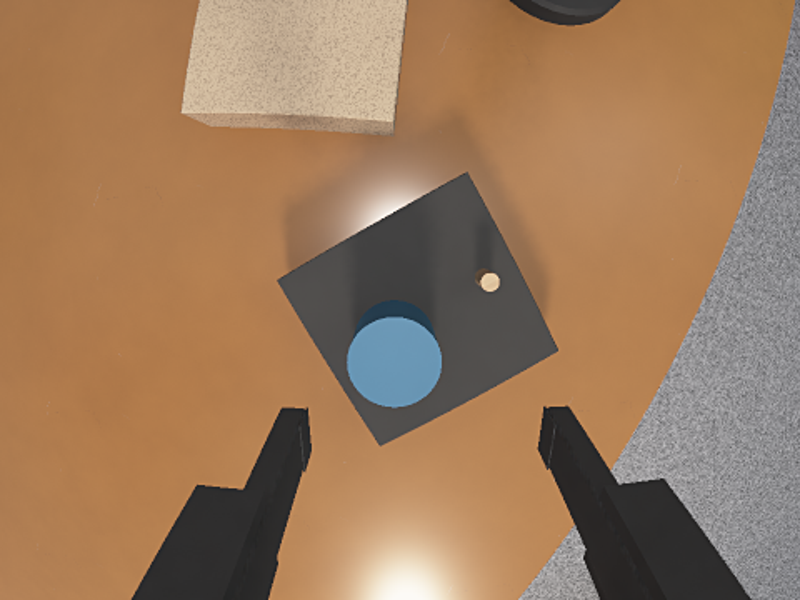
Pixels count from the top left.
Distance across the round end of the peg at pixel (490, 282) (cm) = 0.9
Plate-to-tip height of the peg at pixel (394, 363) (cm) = 4.1
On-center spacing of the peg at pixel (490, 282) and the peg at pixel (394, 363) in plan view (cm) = 5.6
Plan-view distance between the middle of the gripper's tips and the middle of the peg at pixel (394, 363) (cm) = 2.1
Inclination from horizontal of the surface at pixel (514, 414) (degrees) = 0
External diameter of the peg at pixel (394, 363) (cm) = 4.2
